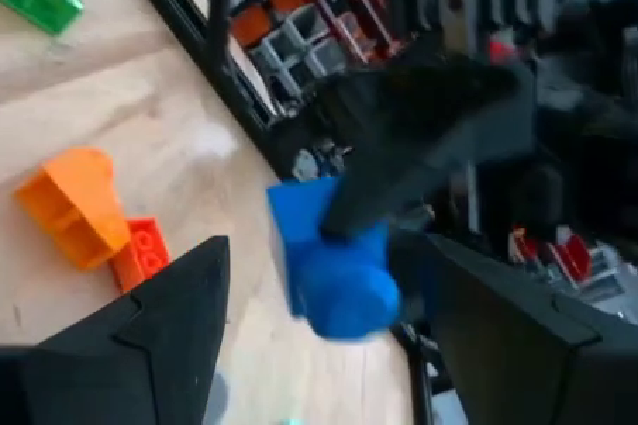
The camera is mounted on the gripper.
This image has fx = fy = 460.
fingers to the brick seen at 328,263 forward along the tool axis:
0.014 metres
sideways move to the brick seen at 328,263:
0.003 metres to the right
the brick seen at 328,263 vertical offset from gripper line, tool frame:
0.012 metres down
